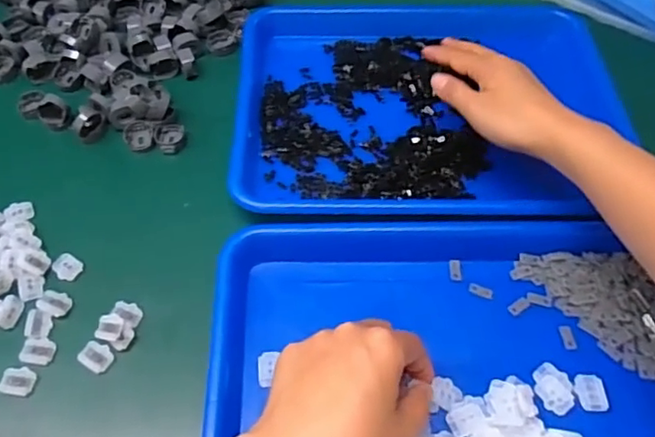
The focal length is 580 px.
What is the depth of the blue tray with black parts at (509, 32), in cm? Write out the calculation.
Endpoints: (233, 129), (633, 129)
Actual span ≈ 36.1 cm
Span in the image = 633 − 233 = 400 px
Depth = focal length × actual span ÷ span in the image = 580 × 36.1 ÷ 400 = 52.3 cm
